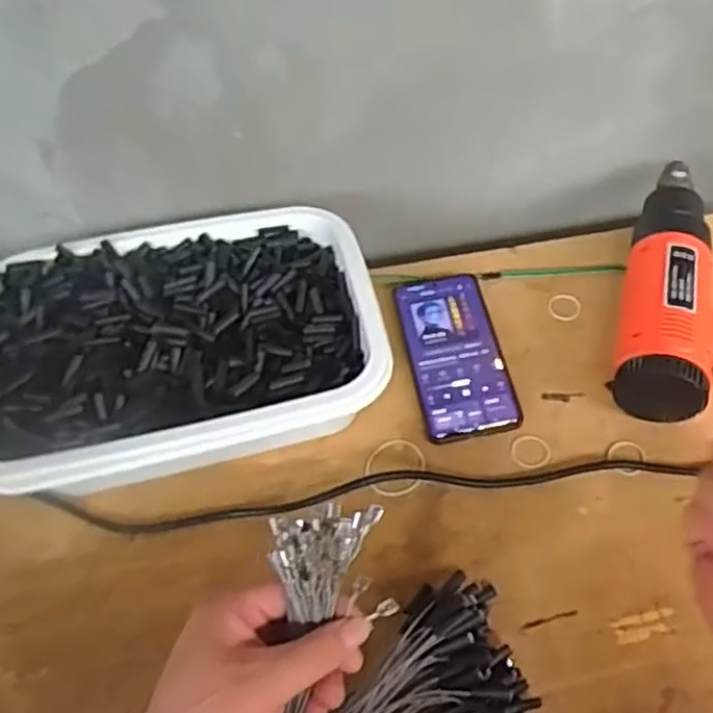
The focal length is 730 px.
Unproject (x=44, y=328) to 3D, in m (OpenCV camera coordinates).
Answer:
(-0.224, -0.020, 0.572)

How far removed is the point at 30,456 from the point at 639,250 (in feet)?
1.584

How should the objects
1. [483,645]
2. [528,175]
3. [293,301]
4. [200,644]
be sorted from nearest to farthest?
[200,644] < [483,645] < [293,301] < [528,175]

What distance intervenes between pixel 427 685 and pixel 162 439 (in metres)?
0.228

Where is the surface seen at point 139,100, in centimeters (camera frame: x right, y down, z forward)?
(-16.3, -19.7, 59.5)

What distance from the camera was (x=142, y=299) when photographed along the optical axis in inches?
23.24

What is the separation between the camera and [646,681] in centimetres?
44.5

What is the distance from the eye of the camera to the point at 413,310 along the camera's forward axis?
0.633 meters

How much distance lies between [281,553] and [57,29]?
0.408 meters

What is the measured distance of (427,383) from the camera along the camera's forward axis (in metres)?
0.592

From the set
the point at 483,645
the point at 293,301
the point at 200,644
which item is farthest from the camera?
the point at 293,301

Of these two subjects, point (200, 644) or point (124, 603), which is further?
point (124, 603)

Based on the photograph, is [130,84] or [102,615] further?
[130,84]

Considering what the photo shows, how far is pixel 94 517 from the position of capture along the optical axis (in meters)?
0.559

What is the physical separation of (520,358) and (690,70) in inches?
12.12

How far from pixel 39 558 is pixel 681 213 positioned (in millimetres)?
573

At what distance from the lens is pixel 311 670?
0.388 metres

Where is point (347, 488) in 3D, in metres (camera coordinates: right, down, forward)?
(-0.004, 0.094, 0.527)

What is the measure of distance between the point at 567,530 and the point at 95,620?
1.081 feet

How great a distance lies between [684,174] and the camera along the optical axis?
0.654 meters

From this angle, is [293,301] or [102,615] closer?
[102,615]

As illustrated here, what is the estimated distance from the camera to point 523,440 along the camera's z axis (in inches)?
21.95

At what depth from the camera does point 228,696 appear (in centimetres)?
37.1
